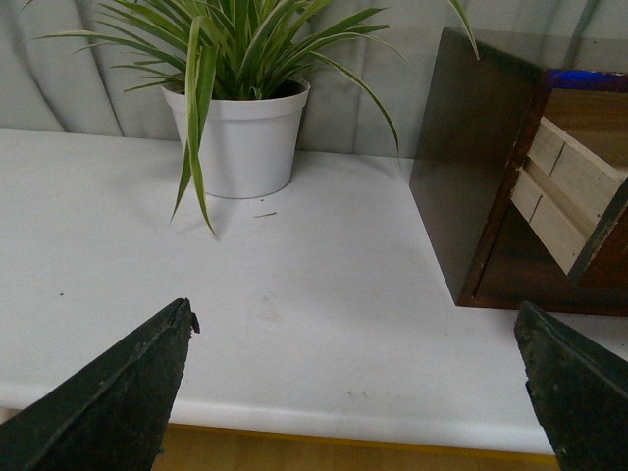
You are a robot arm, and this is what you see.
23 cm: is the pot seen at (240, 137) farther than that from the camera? yep
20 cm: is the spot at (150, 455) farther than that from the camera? nope
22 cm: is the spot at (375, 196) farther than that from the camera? yep
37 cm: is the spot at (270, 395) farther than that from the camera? nope
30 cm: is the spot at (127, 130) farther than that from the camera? yep
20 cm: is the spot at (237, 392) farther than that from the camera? yep
